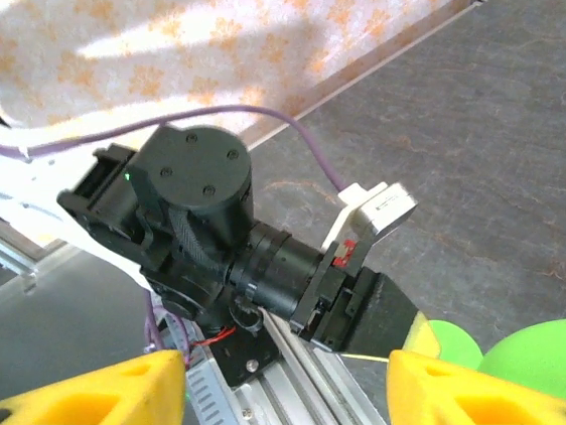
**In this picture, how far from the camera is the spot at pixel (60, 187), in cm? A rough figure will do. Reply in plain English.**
The depth of the spot at pixel (60, 187) is 31 centimeters.

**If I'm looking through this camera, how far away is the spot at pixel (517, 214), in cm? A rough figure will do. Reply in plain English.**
The distance between the camera and the spot at pixel (517, 214) comes out to 47 centimeters.

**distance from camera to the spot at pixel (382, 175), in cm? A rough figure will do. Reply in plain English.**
In this image, the depth of the spot at pixel (382, 175) is roughly 56 centimeters.

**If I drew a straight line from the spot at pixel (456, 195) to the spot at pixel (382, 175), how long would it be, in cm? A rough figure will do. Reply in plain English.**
The straight-line distance between the spot at pixel (456, 195) and the spot at pixel (382, 175) is 11 centimeters.

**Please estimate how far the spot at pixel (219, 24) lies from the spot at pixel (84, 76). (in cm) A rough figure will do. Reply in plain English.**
The distance from the spot at pixel (219, 24) to the spot at pixel (84, 76) is 21 centimeters.

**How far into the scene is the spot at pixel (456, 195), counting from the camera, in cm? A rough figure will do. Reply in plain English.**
From where the picture was taken, the spot at pixel (456, 195) is about 51 centimeters away.

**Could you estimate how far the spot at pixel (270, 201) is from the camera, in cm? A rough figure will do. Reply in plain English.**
In this image, the depth of the spot at pixel (270, 201) is roughly 60 centimeters.

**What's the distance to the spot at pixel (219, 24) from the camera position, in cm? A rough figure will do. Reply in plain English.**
From the lens, the spot at pixel (219, 24) is about 61 centimeters away.

